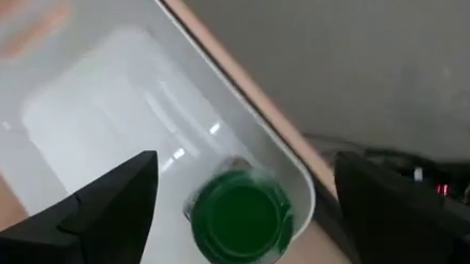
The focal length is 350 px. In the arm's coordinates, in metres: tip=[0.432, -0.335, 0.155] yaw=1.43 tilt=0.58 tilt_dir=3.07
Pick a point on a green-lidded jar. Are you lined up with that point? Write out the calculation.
Green-lidded jar: at (241, 216)
Going straight down, the gripper lands at: (241, 169)
Error right in the picture ≈ 0.000 m
Error up in the picture ≈ -0.020 m
Picture right, in the arm's axes = (cos(yaw), sin(yaw)) = (cos(1.43), sin(1.43)) = (0.140, 0.990)
Picture up, in the arm's axes = (-sin(yaw), cos(yaw)) = (-0.990, 0.140)
Move = error right * picture right + error up * picture up = 0.000 * (0.140, 0.990) + (-0.020) * (-0.990, 0.140) = (0.020, -0.003) m
Target = tip + move = (0.432, -0.335) + (0.020, -0.003) = (0.452, -0.338) m
Distance to move = sqrt(0.020^2 + (-0.003)^2) = 0.02022 m
Lined up (within 0.02 m)? 0.02022 >= 0.02, so no
